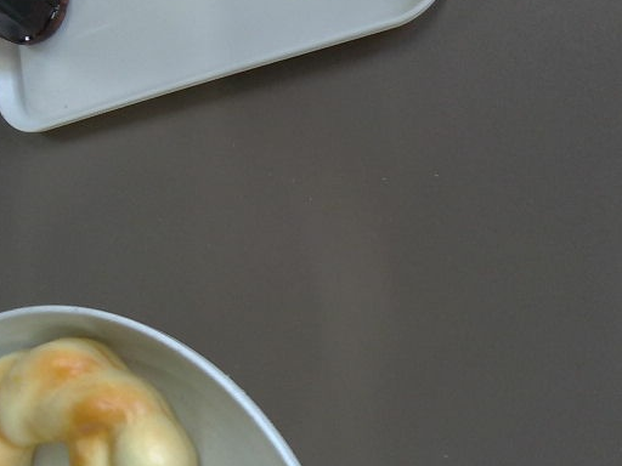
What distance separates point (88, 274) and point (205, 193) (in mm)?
103

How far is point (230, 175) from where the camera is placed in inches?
12.95

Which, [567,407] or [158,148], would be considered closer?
[567,407]

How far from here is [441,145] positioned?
11.38 inches

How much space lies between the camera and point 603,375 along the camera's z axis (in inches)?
10.39

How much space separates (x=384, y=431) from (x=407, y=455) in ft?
0.055

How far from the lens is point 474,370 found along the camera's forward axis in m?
0.283

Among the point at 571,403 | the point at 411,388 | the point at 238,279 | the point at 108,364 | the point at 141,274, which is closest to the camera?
the point at 108,364

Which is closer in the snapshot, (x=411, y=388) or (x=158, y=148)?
(x=411, y=388)

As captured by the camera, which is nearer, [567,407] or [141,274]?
[567,407]

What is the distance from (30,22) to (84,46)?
0.034m

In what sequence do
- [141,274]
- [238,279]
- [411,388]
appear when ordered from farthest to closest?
[141,274]
[238,279]
[411,388]

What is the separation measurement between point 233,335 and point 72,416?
16.8cm

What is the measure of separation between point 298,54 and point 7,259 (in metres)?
0.251

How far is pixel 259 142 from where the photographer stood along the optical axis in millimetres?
323

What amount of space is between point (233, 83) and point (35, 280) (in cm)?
19.5

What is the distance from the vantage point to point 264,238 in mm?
322

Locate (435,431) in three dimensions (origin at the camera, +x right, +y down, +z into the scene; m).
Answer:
(0.064, 0.102, 0.289)

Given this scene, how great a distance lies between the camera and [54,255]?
374mm

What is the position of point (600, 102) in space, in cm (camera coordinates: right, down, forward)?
(13.2, -6.0, 26.6)

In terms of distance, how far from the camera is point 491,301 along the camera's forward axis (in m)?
0.280

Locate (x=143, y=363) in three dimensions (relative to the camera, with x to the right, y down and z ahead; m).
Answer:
(-0.055, 0.043, 0.182)

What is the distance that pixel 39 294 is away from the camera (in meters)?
0.378
